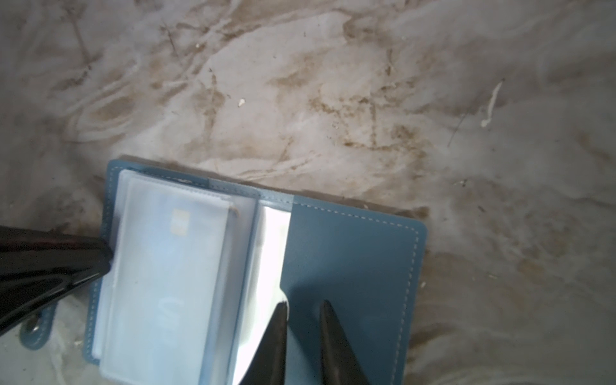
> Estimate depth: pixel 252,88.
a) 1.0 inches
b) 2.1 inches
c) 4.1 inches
c)
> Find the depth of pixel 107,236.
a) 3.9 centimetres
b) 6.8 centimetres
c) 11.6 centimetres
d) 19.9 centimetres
c)
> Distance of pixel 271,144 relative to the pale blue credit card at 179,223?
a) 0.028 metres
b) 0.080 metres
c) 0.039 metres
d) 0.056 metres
d)
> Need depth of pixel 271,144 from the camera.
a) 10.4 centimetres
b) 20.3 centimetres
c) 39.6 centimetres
a)
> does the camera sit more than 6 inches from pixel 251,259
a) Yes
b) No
b)
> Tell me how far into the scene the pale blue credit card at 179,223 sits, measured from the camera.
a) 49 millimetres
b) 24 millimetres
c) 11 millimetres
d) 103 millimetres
d)
